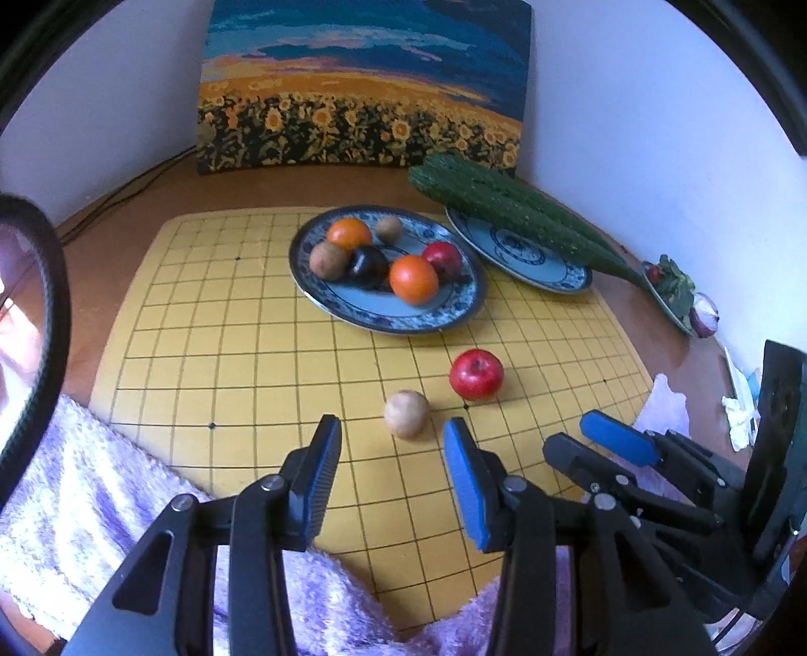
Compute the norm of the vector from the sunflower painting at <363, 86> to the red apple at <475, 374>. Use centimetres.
Roughly 38.9cm.
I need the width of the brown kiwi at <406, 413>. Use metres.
About 0.023m.
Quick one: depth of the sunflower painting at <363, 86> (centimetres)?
30.0cm or so.
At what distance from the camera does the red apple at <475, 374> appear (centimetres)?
15.9cm or so.
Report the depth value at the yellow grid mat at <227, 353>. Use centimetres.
16.3cm or so.
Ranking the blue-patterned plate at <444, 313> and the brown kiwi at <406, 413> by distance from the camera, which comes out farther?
It's the blue-patterned plate.
